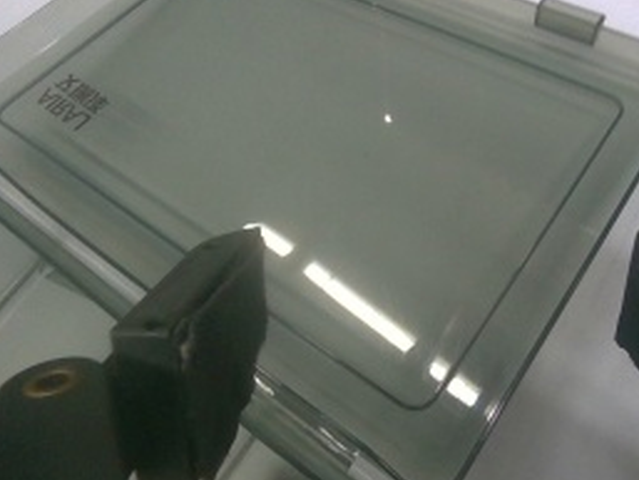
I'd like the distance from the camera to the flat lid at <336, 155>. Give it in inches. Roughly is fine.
7 in
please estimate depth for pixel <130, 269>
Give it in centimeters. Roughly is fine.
18 cm
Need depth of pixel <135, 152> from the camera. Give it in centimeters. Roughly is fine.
20 cm
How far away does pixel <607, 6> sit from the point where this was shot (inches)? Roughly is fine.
7 in
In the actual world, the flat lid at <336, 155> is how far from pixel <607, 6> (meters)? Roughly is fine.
0.10 m
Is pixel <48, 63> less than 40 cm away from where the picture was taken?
yes
